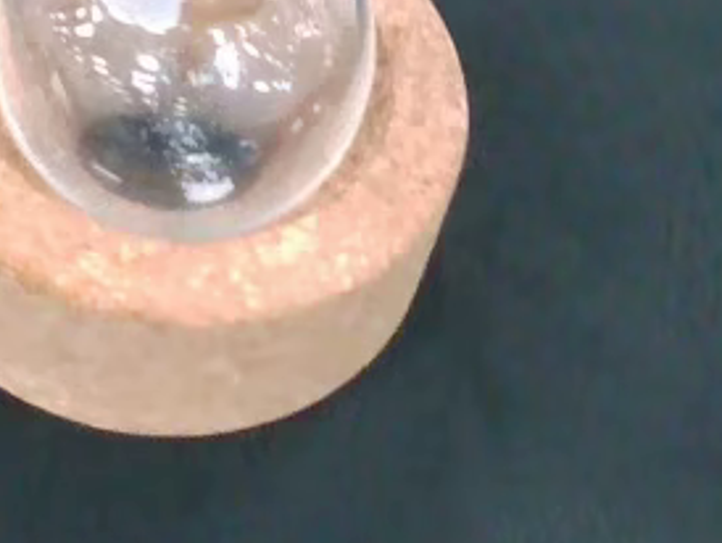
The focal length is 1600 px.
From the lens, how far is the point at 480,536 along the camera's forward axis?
215 millimetres

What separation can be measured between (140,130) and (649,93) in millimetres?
104

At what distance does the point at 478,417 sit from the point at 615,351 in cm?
2.5

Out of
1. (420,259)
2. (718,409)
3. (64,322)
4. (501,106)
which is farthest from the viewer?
(501,106)

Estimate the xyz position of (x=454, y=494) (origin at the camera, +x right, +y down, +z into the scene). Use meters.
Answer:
(0.013, 0.030, 0.218)

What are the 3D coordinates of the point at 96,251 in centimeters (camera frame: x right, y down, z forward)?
(-3.1, -0.2, 19.1)

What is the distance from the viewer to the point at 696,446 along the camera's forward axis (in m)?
0.23

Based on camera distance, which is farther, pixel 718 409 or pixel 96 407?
pixel 718 409

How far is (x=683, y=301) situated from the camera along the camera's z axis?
0.24 meters

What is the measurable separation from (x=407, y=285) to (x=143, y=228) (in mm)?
39

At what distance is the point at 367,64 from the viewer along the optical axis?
204 millimetres

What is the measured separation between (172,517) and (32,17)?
6.6 centimetres

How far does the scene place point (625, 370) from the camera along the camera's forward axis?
9.22 inches

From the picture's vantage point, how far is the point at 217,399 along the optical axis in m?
0.20

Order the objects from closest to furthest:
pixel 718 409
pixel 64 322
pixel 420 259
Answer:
pixel 64 322 → pixel 420 259 → pixel 718 409

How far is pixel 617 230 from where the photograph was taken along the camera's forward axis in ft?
0.81

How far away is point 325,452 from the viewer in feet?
0.71

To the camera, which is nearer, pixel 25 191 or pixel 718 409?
pixel 25 191

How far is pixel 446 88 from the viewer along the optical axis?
8.49 inches

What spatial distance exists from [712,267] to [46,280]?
109 mm

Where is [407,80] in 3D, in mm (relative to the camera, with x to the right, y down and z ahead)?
(6, -26, 215)

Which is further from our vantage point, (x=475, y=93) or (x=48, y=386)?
(x=475, y=93)

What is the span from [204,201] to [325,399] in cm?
4.0
